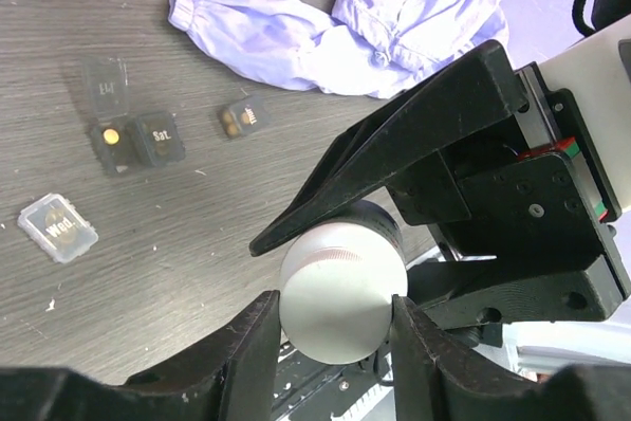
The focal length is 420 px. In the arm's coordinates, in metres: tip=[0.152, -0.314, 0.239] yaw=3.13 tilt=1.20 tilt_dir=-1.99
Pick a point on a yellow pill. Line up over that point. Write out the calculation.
Yellow pill: pixel (111, 136)
Spot straight below the gripper: (332, 302)
Offset right in the picture: about -0.019 m
Offset up in the picture: about 0.123 m
Picture right, in the arm's axes = (cos(yaw), sin(yaw)) = (cos(3.13), sin(3.13)) = (-1.000, 0.012)
Picture up, in the arm's axes = (-sin(yaw), cos(yaw)) = (-0.012, -1.000)
Move = offset right * picture right + offset up * picture up = -0.019 * (-1.000, 0.012) + 0.123 * (-0.012, -1.000) = (0.018, -0.123) m
Goal = tip + move = (0.152, -0.314) + (0.018, -0.123) = (0.170, -0.437) m
Distance to move = sqrt(0.018^2 + (-0.123)^2) = 0.124 m
Lined up before moving (within 0.02 m)? 0.124 >= 0.02, so no
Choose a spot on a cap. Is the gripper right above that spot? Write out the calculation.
Cap: pixel (341, 274)
Spot straight below the gripper: (332, 302)
Offset right in the picture: about -0.009 m (measured parallel to the ground, though from here the point appears right of the landing spot)
Offset up in the picture: about 0.008 m
Picture right, in the arm's axes = (cos(yaw), sin(yaw)) = (cos(3.13), sin(3.13)) = (-1.000, 0.012)
Picture up, in the arm's axes = (-sin(yaw), cos(yaw)) = (-0.012, -1.000)
Move = offset right * picture right + offset up * picture up = -0.009 * (-1.000, 0.012) + 0.008 * (-0.012, -1.000) = (0.009, -0.008) m
Goal = tip + move = (0.152, -0.314) + (0.009, -0.008) = (0.161, -0.322) m
Distance to move = sqrt(0.009^2 + (-0.008)^2) = 0.012 m
Lined up (within 0.02 m)? 0.012 < 0.02, so yes
